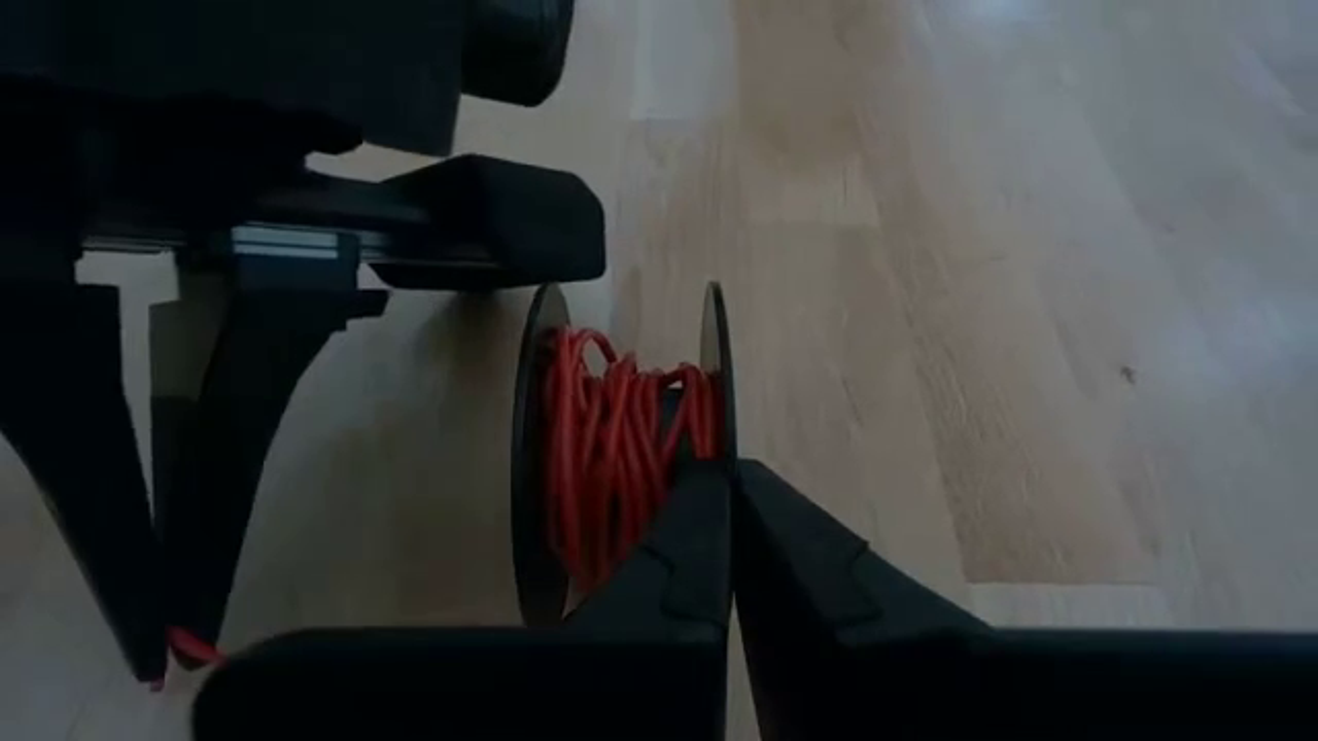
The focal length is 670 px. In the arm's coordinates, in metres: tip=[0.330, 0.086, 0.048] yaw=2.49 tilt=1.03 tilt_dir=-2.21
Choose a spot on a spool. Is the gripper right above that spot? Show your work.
Spool: pixel (540, 464)
Spot straight below the gripper: (717, 597)
Error right in the image ≈ -0.031 m
Error up in the image ≈ 0.006 m
Image right, in the arm's axes = (cos(yaw), sin(yaw)) = (cos(2.49), sin(2.49)) = (-0.795, 0.606)
Image up, in the arm's axes = (-sin(yaw), cos(yaw)) = (-0.606, -0.795)
Move = error right × image right + error up × image up = -0.031 × (-0.795, 0.606) + 0.006 × (-0.606, -0.795) = (0.021, -0.024) m
Goal = tip + move = (0.330, 0.086) + (0.021, -0.024) = (0.351, 0.062) m
Length of the move = √(0.021² + (-0.024)²) = 0.032 m
Lined up (within 0.02 m)? 0.032 ≥ 0.02, so no
